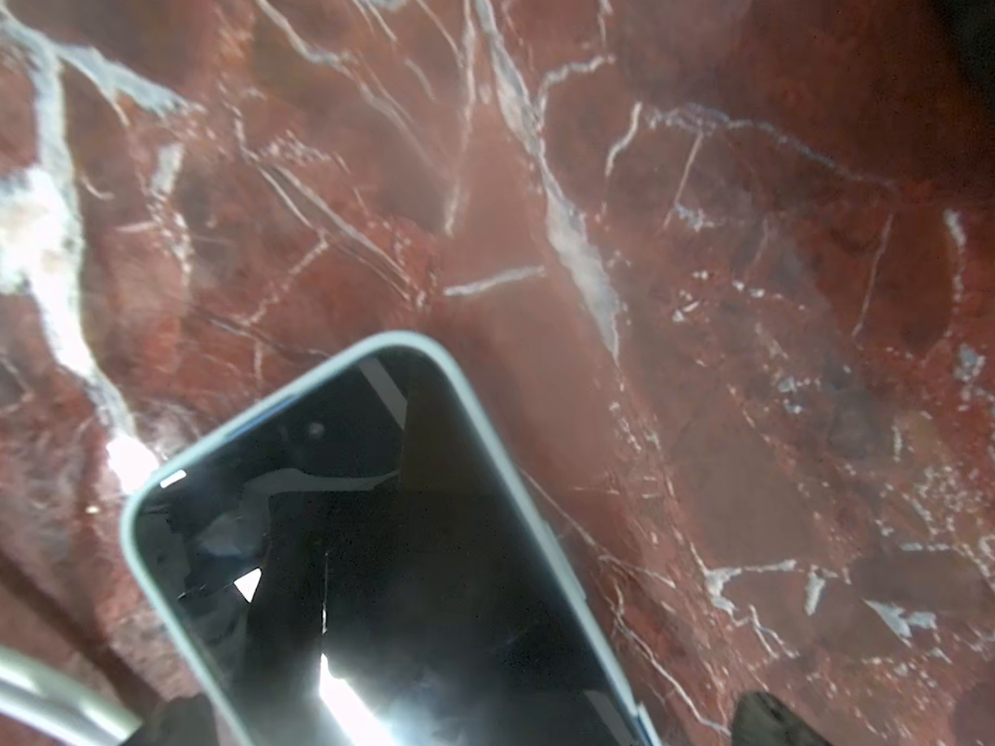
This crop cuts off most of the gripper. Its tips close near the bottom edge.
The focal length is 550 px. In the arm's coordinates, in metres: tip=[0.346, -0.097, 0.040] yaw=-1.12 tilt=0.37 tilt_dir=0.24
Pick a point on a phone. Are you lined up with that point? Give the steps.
Phone: at (358, 580)
Spot straight below the gripper: (459, 636)
Offset right in the picture: about -0.022 m
Offset up in the picture: about 0.012 m
Picture right, in the arm's axes = (cos(yaw), sin(yaw)) = (cos(-1.12), sin(-1.12)) = (0.436, -0.900)
Picture up, in the arm's axes = (-sin(yaw), cos(yaw)) = (0.900, 0.436)
Move = offset right * picture right + offset up * picture up = -0.022 * (0.436, -0.900) + 0.012 * (0.900, 0.436) = (0.001, 0.025) m
Target = tip + move = (0.346, -0.097) + (0.001, 0.025) = (0.347, -0.072) m
Distance to move = sqrt(0.001^2 + 0.025^2) = 0.025 m
Lined up (within 0.02 m)? 0.025 >= 0.02, so no
